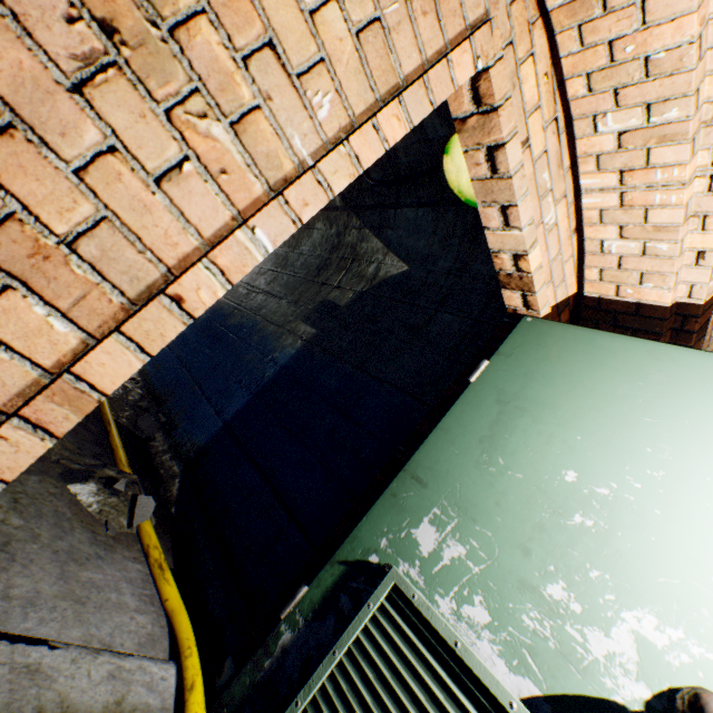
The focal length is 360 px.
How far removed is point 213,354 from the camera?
12.9ft

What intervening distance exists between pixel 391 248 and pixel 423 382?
5.04ft

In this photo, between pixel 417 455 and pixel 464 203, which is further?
pixel 464 203

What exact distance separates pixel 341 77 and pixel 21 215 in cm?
72

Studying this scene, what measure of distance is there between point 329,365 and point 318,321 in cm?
69

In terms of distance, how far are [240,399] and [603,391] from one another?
2626 mm

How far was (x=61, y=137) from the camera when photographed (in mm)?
597

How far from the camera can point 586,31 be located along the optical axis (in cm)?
111

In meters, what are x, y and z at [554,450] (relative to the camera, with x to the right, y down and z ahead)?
(0.70, 0.33, 1.27)

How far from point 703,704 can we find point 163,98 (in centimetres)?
157

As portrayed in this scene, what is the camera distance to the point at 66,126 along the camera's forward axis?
596mm

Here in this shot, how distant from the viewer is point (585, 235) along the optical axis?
1661 mm

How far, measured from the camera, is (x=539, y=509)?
3.82ft

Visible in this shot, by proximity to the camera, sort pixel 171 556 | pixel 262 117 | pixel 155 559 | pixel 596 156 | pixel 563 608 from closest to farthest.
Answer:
pixel 262 117 < pixel 563 608 < pixel 596 156 < pixel 155 559 < pixel 171 556

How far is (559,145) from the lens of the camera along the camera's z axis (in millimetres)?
1445

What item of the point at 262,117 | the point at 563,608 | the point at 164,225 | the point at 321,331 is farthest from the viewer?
the point at 321,331

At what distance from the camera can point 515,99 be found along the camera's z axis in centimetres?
122

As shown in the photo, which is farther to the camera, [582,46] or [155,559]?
[155,559]

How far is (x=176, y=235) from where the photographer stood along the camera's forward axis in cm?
74

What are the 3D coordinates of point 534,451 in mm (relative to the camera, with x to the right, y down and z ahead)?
(646, 346, 1296)

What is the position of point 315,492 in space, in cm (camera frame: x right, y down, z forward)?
(-23, 79, 206)

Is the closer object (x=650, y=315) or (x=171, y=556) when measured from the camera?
(x=650, y=315)

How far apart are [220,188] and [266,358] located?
105 inches
